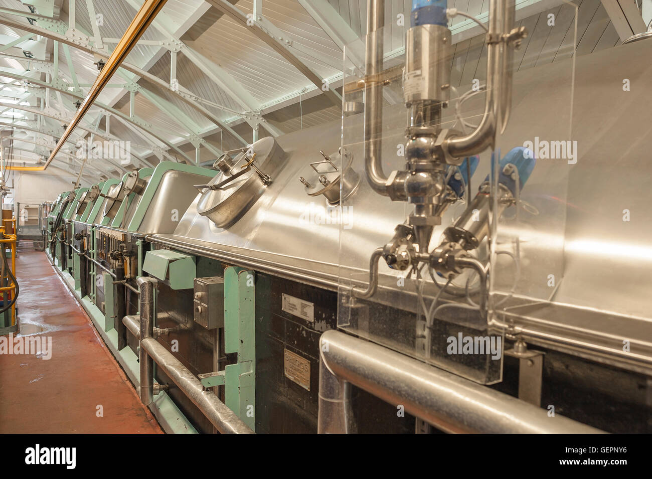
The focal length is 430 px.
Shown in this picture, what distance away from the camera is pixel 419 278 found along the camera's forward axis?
82 centimetres

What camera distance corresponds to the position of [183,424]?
6.98 ft

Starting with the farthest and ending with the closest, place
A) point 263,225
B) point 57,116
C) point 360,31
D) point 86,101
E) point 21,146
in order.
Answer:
1. point 21,146
2. point 57,116
3. point 86,101
4. point 360,31
5. point 263,225

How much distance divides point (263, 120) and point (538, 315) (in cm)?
528

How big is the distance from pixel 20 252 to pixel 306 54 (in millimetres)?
11618

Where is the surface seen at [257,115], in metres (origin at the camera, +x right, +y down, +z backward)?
(-0.88, -1.60, -5.54)

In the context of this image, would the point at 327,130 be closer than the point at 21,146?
Yes

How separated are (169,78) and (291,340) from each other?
6.43 metres

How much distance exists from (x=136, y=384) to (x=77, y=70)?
8.31 meters

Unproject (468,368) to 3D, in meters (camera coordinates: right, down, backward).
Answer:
(0.24, 0.22, -0.72)

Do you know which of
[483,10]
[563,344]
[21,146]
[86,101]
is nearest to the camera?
[563,344]

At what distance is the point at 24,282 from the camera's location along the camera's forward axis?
692 cm

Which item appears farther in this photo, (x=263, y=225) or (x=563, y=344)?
(x=263, y=225)

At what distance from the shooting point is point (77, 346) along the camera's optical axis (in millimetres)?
3762

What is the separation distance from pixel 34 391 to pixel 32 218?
16.7 m

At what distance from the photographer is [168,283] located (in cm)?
222

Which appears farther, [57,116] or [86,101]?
[57,116]

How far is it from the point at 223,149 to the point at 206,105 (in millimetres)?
919

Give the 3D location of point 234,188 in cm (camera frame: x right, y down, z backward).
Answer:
(-46, -26, -214)

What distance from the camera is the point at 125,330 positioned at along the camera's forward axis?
130 inches

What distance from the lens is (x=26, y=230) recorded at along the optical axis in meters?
15.0

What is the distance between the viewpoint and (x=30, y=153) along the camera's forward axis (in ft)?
57.7

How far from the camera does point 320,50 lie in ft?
13.7
